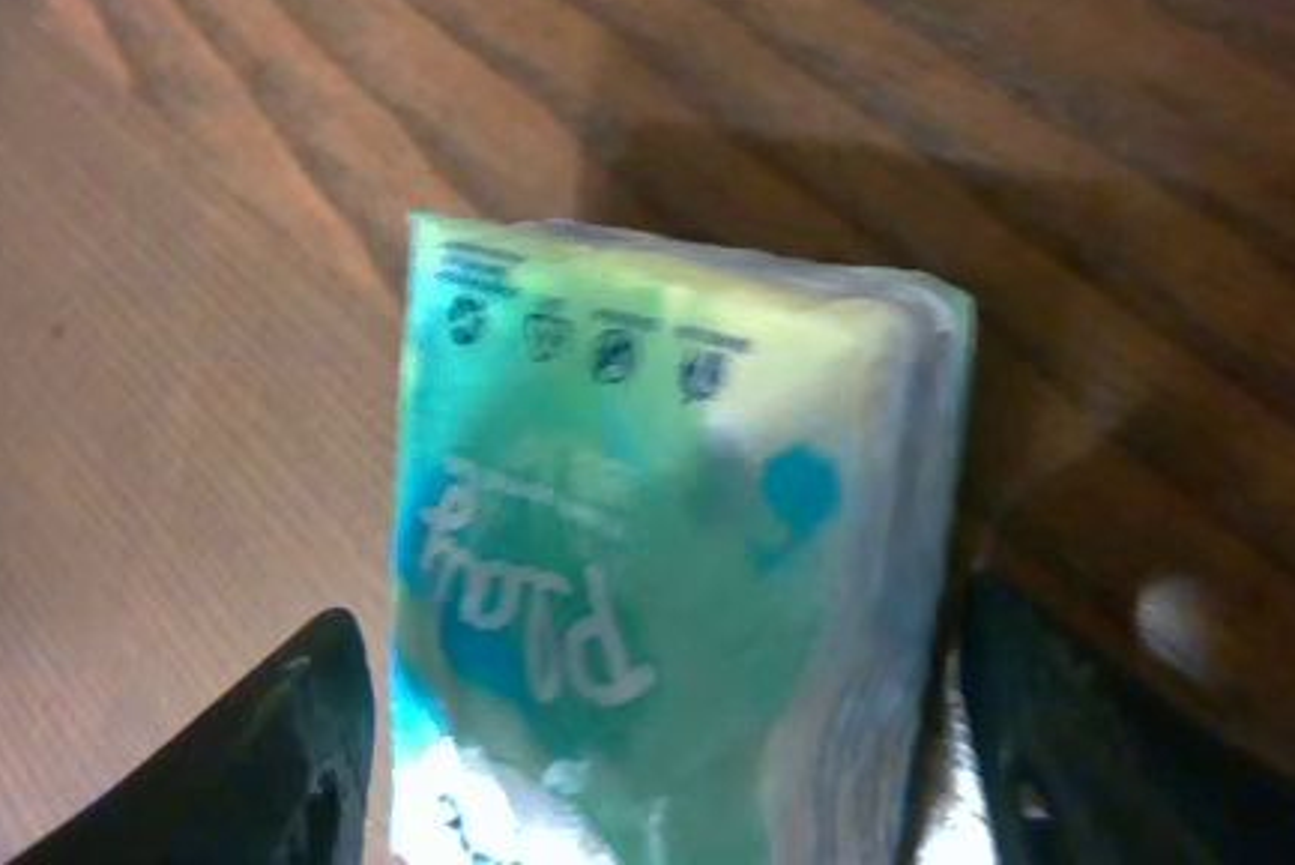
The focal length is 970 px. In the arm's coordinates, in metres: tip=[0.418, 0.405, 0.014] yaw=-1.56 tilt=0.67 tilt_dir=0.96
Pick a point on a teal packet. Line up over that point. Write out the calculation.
Teal packet: at (680, 444)
Where the gripper would land: (638, 677)
Error right in the picture: about 0.012 m
Error up in the picture: about 0.027 m
Picture right, in the arm's axes = (cos(yaw), sin(yaw)) = (cos(-1.56), sin(-1.56)) = (0.011, -1.000)
Picture up, in the arm's axes = (-sin(yaw), cos(yaw)) = (1.000, 0.011)
Move = error right * picture right + error up * picture up = 0.012 * (0.011, -1.000) + 0.027 * (1.000, 0.011) = (0.027, -0.012) m
Goal = tip + move = (0.418, 0.405) + (0.027, -0.012) = (0.445, 0.393) m
Distance to move = sqrt(0.027^2 + (-0.012)^2) = 0.030 m
Lined up already (within 0.02 m)? 0.030 >= 0.02, so no
